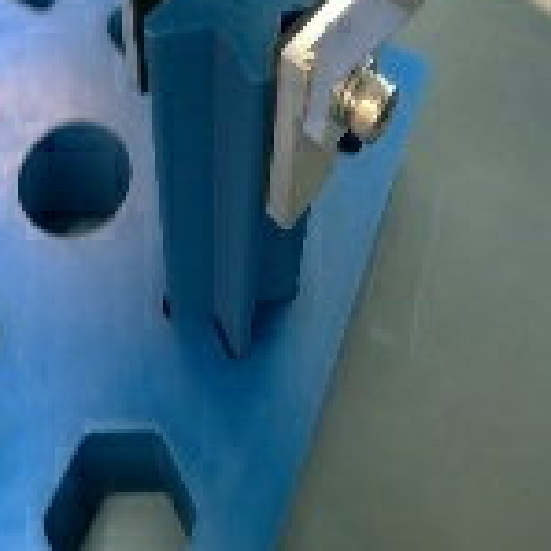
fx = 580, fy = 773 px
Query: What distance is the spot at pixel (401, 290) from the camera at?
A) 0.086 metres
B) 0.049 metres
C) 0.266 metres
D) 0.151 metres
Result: C) 0.266 metres
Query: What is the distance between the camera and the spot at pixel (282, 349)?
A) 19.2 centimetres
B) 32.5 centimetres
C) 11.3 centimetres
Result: A) 19.2 centimetres
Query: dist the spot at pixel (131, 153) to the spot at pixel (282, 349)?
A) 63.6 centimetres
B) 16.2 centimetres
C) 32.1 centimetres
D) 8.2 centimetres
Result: D) 8.2 centimetres
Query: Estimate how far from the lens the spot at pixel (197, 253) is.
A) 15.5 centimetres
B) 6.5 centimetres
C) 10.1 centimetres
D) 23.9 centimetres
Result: A) 15.5 centimetres
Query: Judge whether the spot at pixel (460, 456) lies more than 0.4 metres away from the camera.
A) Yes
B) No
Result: B) No
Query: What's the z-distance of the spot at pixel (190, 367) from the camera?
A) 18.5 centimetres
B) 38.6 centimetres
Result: A) 18.5 centimetres
